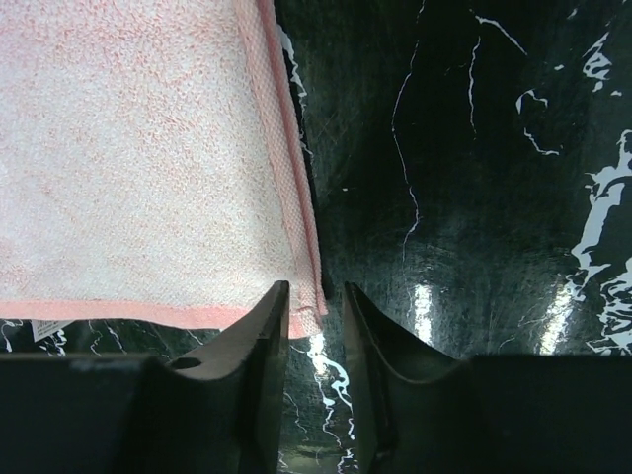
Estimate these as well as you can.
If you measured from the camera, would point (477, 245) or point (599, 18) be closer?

Point (599, 18)

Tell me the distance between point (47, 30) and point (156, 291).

About 11 centimetres

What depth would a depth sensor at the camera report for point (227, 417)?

About 5 centimetres

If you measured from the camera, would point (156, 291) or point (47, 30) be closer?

Point (47, 30)

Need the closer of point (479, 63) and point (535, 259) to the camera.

Point (479, 63)

